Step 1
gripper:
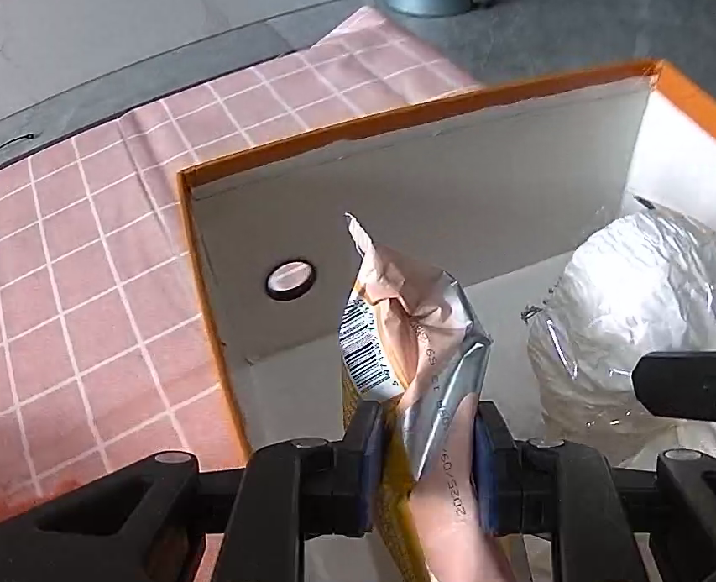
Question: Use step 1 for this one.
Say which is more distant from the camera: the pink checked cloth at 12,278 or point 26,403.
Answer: pink checked cloth at 12,278

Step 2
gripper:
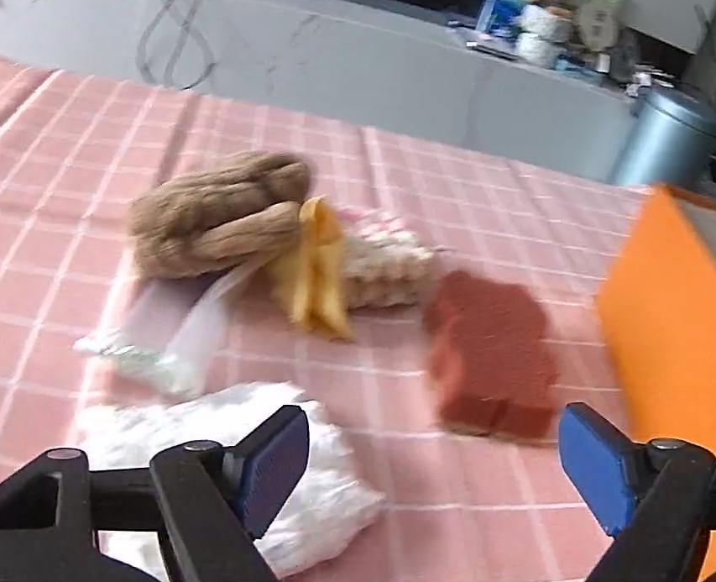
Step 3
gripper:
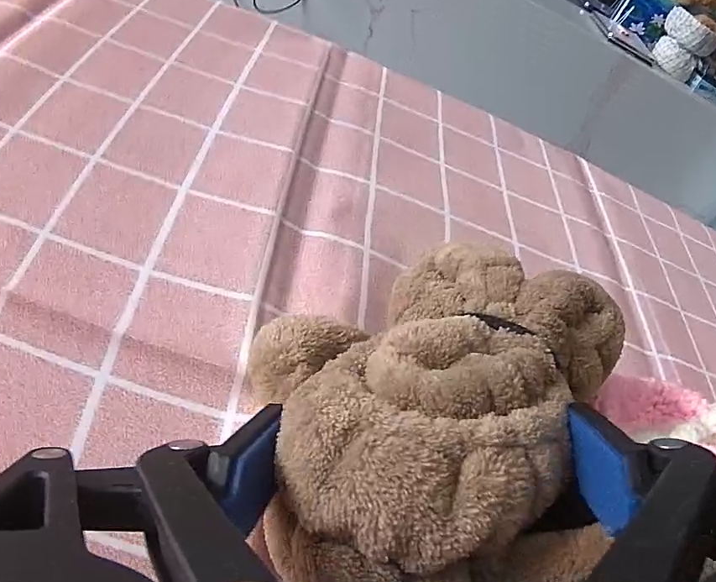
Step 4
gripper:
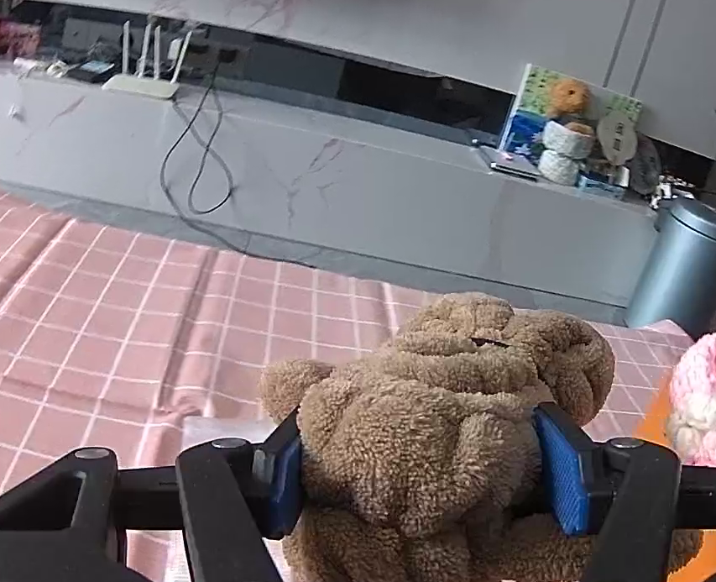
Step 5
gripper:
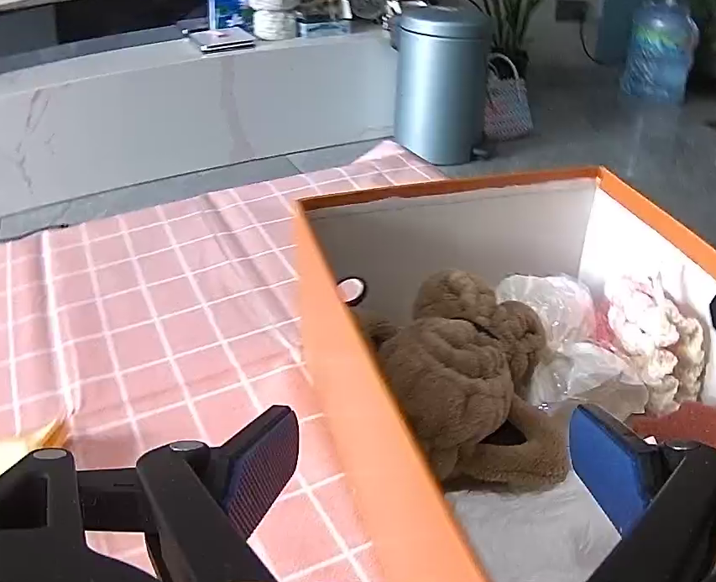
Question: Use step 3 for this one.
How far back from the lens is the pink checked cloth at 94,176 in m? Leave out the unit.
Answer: 0.220

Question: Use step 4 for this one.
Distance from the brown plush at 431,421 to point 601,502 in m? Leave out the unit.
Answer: 0.036

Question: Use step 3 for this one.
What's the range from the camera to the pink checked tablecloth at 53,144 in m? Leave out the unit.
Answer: 0.221

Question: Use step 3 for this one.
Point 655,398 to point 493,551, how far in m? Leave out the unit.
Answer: 0.126

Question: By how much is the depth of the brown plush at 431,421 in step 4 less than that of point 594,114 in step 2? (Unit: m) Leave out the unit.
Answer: 1.529

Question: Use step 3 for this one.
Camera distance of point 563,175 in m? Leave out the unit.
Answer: 0.375

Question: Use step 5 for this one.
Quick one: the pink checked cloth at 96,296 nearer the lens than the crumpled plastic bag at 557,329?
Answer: no

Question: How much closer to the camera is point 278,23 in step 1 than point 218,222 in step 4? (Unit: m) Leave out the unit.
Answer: 0.221

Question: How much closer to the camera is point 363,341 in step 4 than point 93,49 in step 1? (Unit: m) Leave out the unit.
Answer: 0.714

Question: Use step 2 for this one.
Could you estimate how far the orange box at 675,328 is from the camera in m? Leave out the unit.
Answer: 0.345

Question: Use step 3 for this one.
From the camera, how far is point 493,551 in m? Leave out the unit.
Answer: 0.113

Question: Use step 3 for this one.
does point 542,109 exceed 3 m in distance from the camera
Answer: no

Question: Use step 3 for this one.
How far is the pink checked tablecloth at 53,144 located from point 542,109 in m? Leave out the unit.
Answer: 1.327

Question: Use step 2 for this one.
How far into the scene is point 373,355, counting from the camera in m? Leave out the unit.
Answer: 0.368

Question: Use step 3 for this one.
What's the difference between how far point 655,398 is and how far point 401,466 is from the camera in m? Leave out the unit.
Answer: 0.097

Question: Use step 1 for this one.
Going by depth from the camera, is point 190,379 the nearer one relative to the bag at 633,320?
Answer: no

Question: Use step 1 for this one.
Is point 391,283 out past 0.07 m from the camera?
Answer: yes

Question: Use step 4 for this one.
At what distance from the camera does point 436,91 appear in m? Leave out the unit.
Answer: 1.746

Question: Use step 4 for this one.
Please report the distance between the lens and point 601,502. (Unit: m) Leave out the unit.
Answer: 0.095

